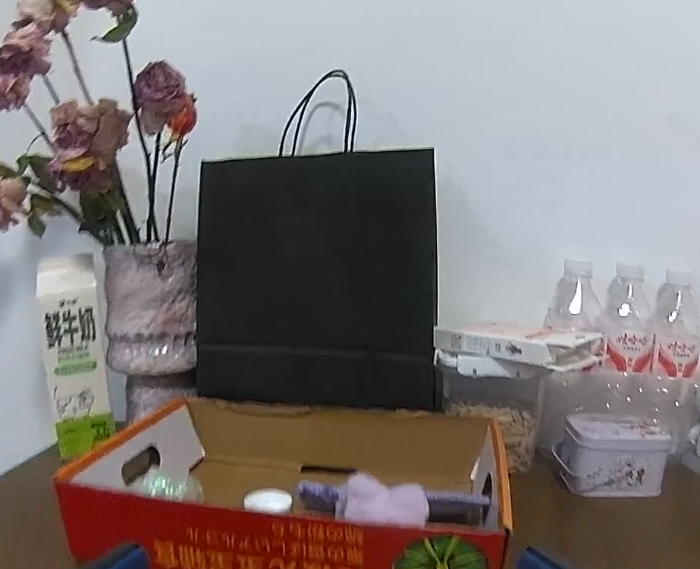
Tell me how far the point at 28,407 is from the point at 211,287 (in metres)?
0.453

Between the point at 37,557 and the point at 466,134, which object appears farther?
the point at 466,134

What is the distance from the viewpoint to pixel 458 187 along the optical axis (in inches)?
25.02

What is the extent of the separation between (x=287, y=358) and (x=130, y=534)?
260 millimetres

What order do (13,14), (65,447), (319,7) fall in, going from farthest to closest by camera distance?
(13,14) > (319,7) > (65,447)

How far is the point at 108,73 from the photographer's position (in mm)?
712

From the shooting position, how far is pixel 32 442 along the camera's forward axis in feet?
2.583

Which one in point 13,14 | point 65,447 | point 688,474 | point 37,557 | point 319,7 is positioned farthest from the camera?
point 13,14

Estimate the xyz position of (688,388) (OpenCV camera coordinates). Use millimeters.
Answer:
(380, 96, 544)

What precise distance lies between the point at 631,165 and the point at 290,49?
424mm

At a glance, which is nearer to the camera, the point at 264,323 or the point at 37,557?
the point at 37,557

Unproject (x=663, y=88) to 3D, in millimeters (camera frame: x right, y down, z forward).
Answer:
(367, -256, 574)

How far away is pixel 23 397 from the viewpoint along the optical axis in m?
0.784

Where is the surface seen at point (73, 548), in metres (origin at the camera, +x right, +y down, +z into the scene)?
(-0.217, 0.195, 0.364)

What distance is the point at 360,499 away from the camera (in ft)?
1.065

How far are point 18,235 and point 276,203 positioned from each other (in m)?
0.470

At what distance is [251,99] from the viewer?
675 mm

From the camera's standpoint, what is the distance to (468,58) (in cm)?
62.1

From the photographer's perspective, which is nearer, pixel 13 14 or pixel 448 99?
pixel 448 99

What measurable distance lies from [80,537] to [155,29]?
64.4 cm

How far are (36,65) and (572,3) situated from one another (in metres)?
0.590

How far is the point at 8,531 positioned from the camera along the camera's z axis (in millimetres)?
402

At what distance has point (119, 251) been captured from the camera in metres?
0.583
